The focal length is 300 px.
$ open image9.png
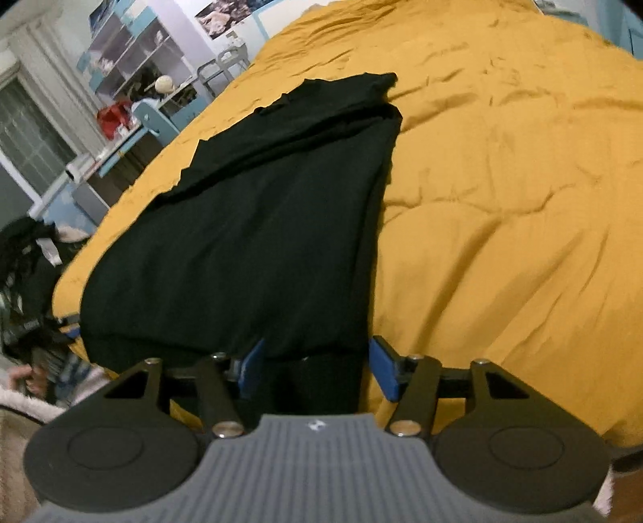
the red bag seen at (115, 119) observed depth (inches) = 80
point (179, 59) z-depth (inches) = 69
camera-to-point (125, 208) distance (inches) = 30
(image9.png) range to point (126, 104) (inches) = 85
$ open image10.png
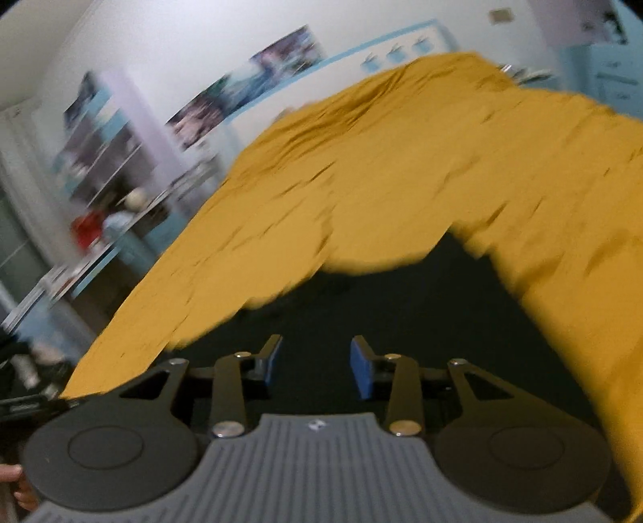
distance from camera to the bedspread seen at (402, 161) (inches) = 26
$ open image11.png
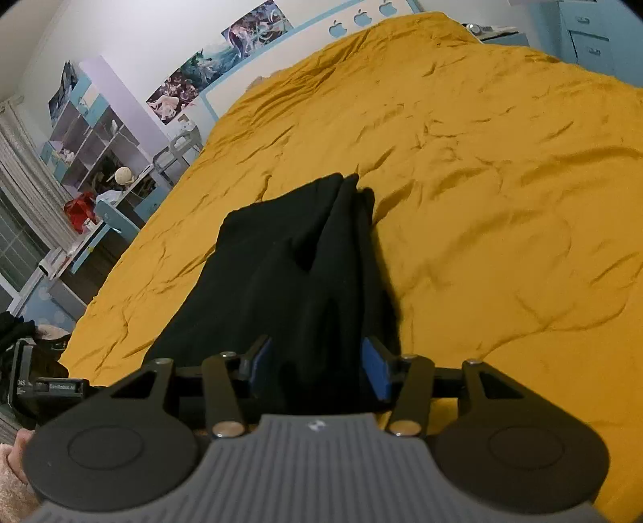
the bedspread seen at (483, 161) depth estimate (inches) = 11
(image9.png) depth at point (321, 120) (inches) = 16
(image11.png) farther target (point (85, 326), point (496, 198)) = point (85, 326)
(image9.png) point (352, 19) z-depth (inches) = 46
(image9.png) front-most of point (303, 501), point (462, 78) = point (303, 501)
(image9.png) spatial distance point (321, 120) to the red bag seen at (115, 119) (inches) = 109
